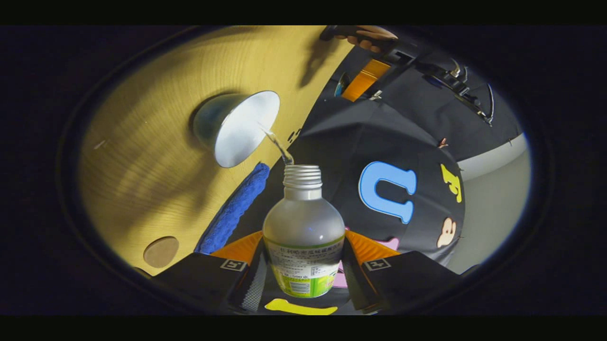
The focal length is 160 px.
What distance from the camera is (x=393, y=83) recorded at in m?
0.48

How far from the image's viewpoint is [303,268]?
90 millimetres

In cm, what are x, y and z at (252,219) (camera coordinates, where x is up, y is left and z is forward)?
(-18.8, 19.5, 52.4)

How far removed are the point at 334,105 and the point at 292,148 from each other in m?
0.28

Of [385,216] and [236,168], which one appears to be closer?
[236,168]

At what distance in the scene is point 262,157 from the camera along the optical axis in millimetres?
380

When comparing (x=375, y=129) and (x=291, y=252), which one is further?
(x=375, y=129)

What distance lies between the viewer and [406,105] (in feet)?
1.58

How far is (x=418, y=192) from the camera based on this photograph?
0.53 metres

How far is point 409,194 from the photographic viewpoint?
1.748ft

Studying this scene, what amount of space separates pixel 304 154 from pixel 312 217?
55.6cm

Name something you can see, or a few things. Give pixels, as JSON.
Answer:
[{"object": "water bottle", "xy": [303, 232]}, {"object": "teacup", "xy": [240, 126]}, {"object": "round brown coaster", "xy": [161, 251]}]

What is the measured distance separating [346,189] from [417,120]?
47.0 cm

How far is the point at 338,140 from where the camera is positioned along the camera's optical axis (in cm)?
59.7

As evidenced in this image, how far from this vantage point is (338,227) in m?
0.10

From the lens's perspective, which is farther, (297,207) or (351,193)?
(351,193)

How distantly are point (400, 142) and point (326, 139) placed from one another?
336mm

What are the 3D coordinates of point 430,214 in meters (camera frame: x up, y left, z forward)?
(-0.211, -0.596, 0.509)
